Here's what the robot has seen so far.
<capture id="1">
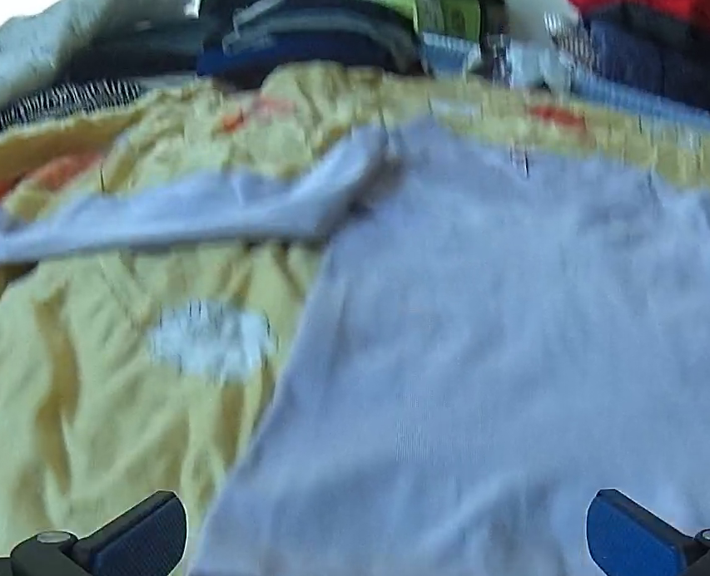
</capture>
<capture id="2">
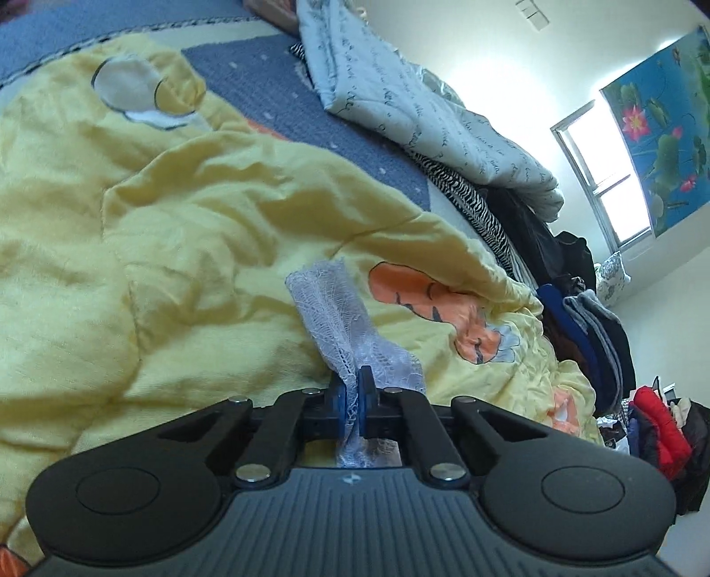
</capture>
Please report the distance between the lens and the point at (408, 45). 118.0cm
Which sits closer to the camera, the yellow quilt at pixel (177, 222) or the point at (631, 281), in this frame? The yellow quilt at pixel (177, 222)
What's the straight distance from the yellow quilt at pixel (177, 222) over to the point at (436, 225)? 16.8cm
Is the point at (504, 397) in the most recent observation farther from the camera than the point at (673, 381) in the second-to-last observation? No
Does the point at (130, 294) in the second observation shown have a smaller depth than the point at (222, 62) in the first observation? Yes
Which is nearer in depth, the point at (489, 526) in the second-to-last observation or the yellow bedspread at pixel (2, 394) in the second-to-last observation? The point at (489, 526) in the second-to-last observation
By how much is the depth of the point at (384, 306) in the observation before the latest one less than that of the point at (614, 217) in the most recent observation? 128.0cm
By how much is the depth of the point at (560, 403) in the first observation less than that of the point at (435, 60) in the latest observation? 94.8cm
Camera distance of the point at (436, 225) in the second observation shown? 22.5cm
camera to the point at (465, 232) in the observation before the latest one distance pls 41.4cm
